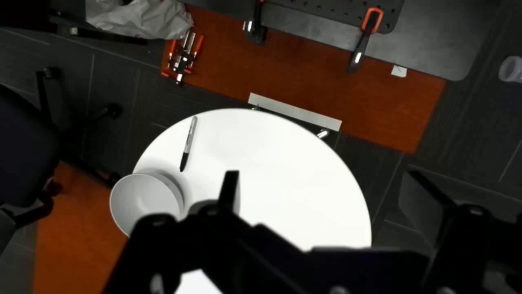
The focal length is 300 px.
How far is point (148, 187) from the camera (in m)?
0.730
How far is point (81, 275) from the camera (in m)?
1.803
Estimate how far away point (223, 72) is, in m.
1.379
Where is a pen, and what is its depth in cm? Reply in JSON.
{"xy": [194, 119], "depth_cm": 67.7}
